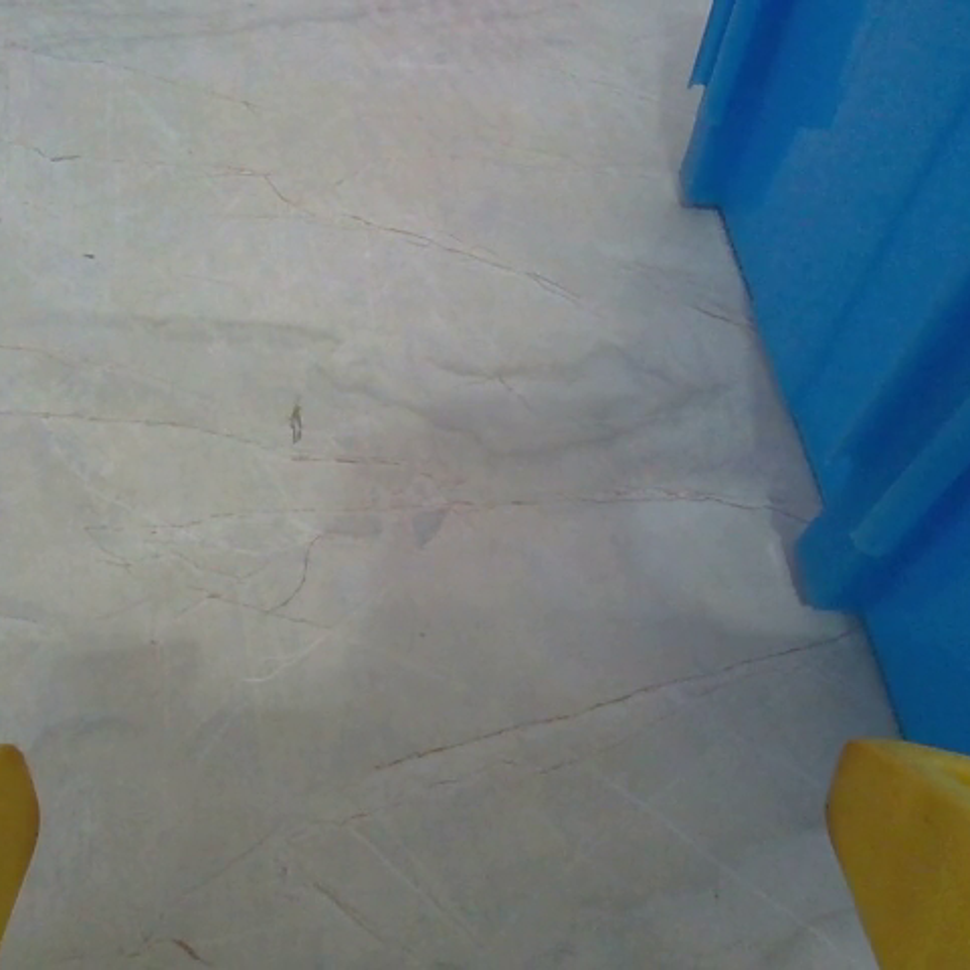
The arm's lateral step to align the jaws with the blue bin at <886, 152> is 8.5 cm right.
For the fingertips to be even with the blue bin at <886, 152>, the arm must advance 9.0 cm.
